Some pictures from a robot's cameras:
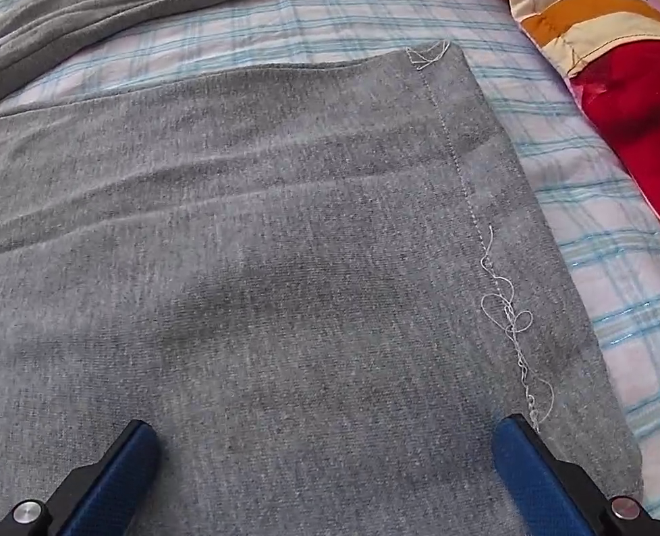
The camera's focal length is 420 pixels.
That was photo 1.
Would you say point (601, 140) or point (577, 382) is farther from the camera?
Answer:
point (601, 140)
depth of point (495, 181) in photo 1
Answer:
roughly 15.1 centimeters
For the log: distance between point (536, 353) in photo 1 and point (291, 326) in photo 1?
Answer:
roughly 7.7 centimeters
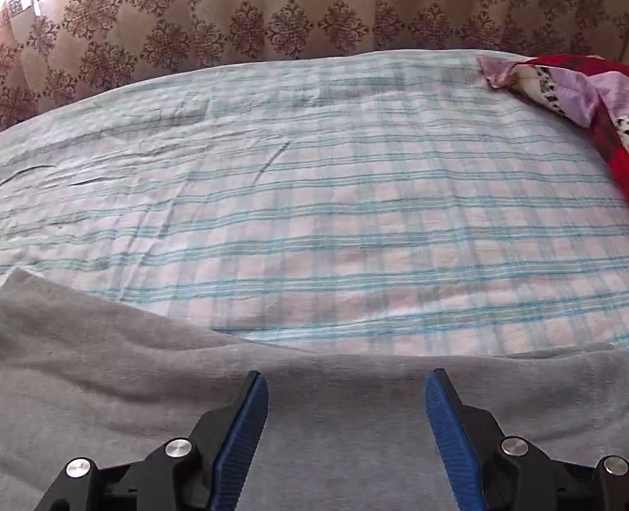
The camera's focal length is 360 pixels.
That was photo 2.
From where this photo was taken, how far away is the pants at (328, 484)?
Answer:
roughly 13.8 centimeters
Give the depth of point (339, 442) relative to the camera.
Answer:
roughly 15.0 centimeters
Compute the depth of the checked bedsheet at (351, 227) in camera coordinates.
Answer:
roughly 26.2 centimeters
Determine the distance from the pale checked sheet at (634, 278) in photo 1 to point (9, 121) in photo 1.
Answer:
roughly 34.1 centimeters
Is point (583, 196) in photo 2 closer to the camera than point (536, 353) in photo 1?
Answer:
no
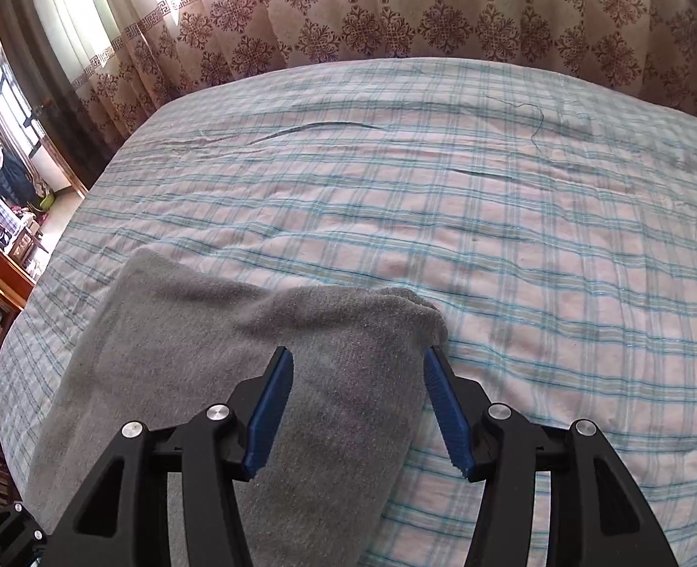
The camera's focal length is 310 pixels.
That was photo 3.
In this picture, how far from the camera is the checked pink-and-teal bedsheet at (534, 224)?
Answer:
roughly 20.3 centimeters
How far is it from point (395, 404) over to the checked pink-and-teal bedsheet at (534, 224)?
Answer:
roughly 17.3 centimeters
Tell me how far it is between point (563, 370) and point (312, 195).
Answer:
roughly 25.0 centimeters
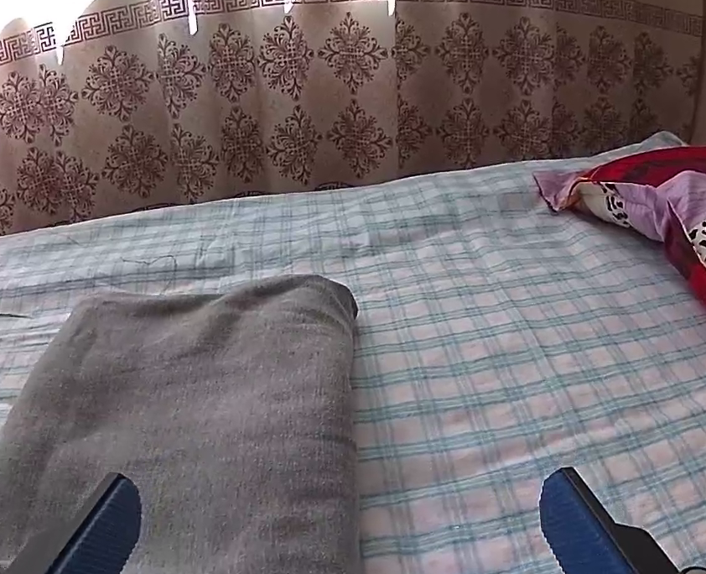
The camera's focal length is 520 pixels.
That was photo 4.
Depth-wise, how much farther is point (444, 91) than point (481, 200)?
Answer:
roughly 29.7 centimeters
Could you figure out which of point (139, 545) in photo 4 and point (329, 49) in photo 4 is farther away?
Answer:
point (329, 49) in photo 4
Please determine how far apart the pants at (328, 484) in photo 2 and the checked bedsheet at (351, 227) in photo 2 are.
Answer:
roughly 17.6 centimeters
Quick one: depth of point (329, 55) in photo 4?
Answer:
roughly 85.1 centimeters
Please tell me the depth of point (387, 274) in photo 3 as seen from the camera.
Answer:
roughly 21.1 centimeters
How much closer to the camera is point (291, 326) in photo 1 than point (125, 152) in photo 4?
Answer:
76.2 centimeters
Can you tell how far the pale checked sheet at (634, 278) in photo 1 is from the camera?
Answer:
roughly 13.7 centimeters
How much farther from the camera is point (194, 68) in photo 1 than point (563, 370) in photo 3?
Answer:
7.7 centimeters
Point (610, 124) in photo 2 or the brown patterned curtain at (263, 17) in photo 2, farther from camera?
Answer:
the brown patterned curtain at (263, 17) in photo 2
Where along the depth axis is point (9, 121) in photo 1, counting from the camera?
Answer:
roughly 18.9 centimeters
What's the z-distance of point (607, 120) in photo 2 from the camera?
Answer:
roughly 23.0 centimeters
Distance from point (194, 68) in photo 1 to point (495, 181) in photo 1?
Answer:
roughly 18.3 centimeters
